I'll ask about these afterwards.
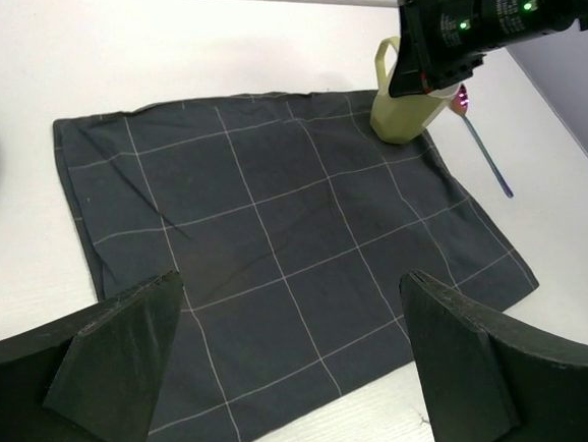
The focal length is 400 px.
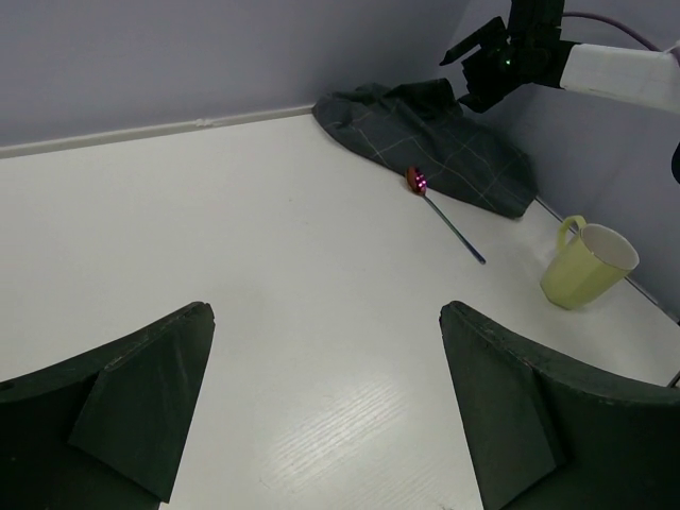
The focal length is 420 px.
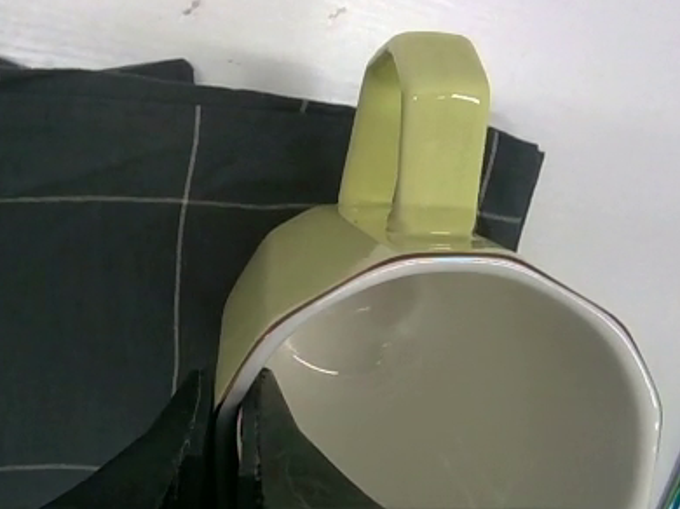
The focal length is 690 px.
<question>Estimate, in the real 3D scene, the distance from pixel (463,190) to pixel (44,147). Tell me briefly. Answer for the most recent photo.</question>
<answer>roughly 12.2cm</answer>
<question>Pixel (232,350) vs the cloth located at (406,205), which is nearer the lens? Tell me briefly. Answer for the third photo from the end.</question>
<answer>Going with pixel (232,350).</answer>
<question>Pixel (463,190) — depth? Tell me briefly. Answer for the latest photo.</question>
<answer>The camera is 13.0cm from pixel (463,190).</answer>
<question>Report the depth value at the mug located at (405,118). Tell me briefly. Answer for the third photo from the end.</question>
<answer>Somewhere near 49.9cm.</answer>
